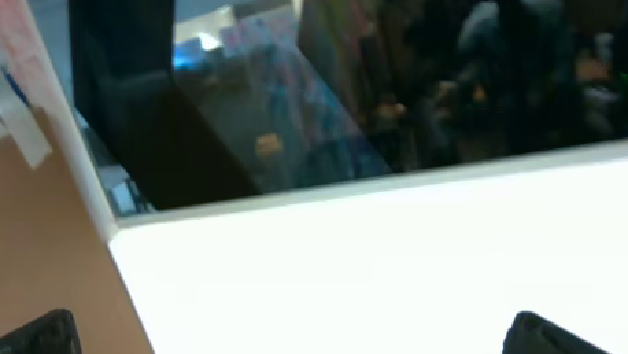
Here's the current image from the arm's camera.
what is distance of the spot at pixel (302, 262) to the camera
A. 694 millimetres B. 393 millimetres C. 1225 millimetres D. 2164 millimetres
A. 694 millimetres
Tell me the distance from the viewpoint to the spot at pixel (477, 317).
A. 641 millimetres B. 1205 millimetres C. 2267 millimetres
A. 641 millimetres
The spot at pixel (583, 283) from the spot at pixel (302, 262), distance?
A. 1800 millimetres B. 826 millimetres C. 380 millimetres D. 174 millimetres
C. 380 millimetres
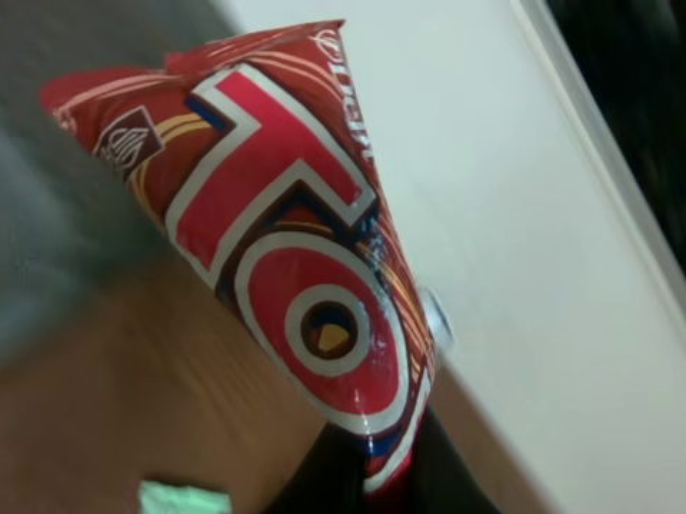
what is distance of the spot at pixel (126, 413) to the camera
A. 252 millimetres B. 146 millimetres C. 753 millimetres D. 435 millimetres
D. 435 millimetres
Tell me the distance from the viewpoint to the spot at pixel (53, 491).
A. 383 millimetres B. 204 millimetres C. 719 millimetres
A. 383 millimetres
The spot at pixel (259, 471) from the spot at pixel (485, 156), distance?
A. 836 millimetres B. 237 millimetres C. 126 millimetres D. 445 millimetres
D. 445 millimetres
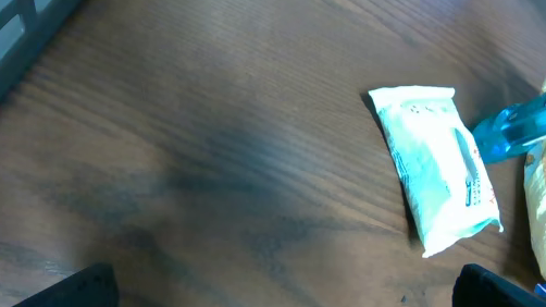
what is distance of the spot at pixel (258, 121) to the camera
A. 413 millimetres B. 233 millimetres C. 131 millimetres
B. 233 millimetres
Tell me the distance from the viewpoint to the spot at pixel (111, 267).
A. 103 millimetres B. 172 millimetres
B. 172 millimetres
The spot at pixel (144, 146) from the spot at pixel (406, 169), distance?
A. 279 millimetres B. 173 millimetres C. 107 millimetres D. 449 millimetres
B. 173 millimetres
